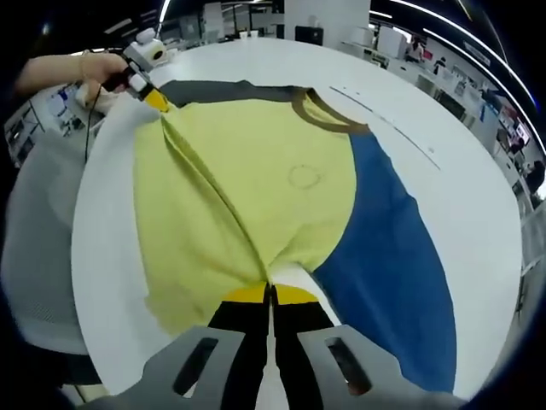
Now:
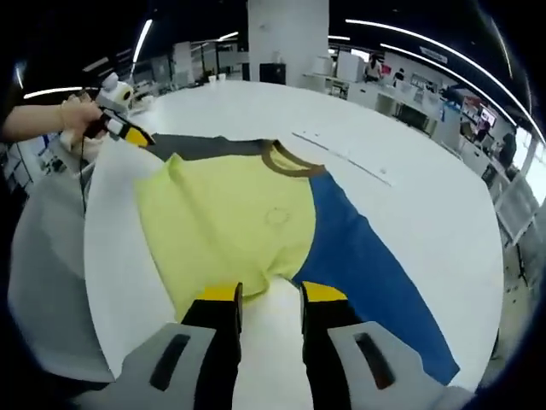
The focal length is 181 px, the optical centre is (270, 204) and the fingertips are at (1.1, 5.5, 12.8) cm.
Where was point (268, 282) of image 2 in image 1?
[276, 270]
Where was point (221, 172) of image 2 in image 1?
[239, 116]
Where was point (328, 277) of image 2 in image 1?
[359, 272]
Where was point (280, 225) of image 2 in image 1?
[307, 189]
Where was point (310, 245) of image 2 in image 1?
[346, 224]
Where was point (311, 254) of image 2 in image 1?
[345, 237]
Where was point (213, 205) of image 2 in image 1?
[222, 153]
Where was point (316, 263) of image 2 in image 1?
[347, 252]
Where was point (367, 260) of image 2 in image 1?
[409, 253]
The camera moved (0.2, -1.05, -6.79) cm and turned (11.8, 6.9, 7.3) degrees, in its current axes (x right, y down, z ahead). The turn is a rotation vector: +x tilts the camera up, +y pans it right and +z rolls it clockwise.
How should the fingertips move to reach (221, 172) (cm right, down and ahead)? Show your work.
Match in image 1: (239, 116)
Lens distortion: too large to triangulate
Depth by eye ~ 33.1 cm
Right of the camera ~ -9.3 cm
Down from the camera ~ -6.2 cm
Offset = (right, down, depth) - fingertips = (-9.3, -6.2, 33.1) - (1.1, 5.5, 12.8) = (-10.4, -11.7, 20.3) cm
Is that point where the fingertips would close? no
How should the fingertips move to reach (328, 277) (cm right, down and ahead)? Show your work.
Match in image 1: (359, 272)
Lens distortion: too large to triangulate
Depth by eye ~ 18.9 cm
Right of the camera ~ 6.7 cm
Down from the camera ~ 8.3 cm
Offset = (right, down, depth) - fingertips = (6.7, 8.3, 18.9) - (1.1, 5.5, 12.8) = (5.6, 2.8, 6.1) cm
Is that point where the fingertips would close? no
